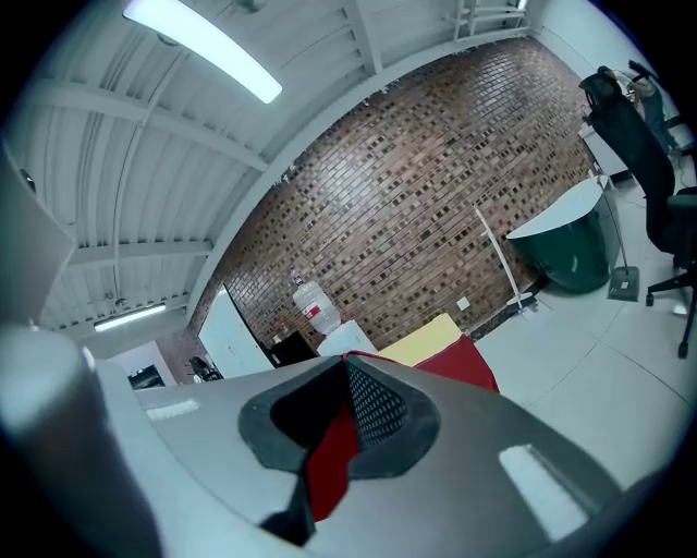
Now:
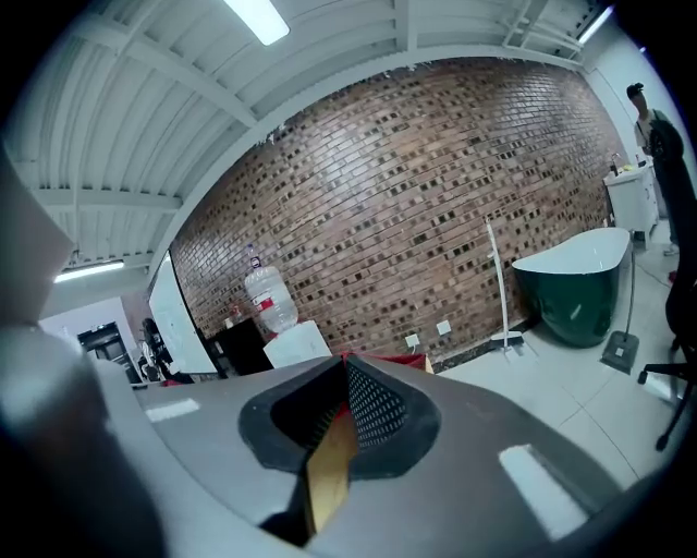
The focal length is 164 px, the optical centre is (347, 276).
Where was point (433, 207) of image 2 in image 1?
[430, 207]
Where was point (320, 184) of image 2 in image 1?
[336, 209]
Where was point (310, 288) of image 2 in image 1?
[345, 293]
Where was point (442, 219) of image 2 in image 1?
[439, 214]
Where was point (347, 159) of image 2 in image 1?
[353, 184]
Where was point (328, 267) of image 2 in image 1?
[356, 274]
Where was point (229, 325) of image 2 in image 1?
[277, 341]
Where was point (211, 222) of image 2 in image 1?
[247, 257]
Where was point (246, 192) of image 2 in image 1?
[275, 226]
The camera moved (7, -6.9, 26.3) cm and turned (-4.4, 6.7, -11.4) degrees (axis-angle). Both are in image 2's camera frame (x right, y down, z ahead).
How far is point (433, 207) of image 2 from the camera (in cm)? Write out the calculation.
Same point in image 1: (430, 207)
Lens distortion: too large to triangulate
Depth by eye ≈ 97.2 cm
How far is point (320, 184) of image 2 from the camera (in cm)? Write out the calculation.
Same point in image 1: (336, 209)
Lens distortion: too large to triangulate
Depth by eye ≈ 110.0 cm
